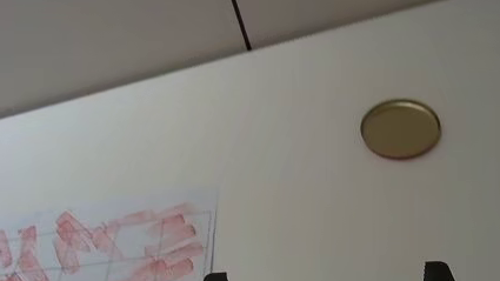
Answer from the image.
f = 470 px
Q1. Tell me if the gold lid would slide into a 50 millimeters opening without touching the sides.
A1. no

